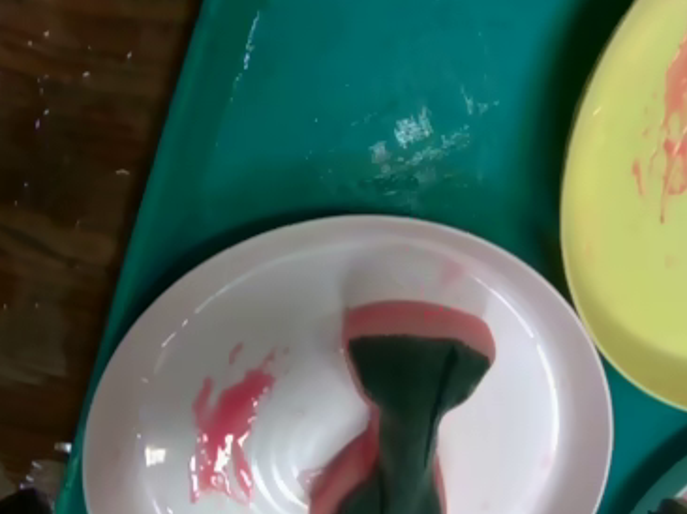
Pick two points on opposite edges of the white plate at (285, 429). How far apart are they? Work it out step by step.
Real size ≈ 18.4 cm
Endpoints: (87, 427), (611, 433)
Size in pixels = √((611 - 87)² + (433 - 427)²) = 524 px
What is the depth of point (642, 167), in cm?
20.5
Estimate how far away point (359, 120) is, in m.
0.20
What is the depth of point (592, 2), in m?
0.19
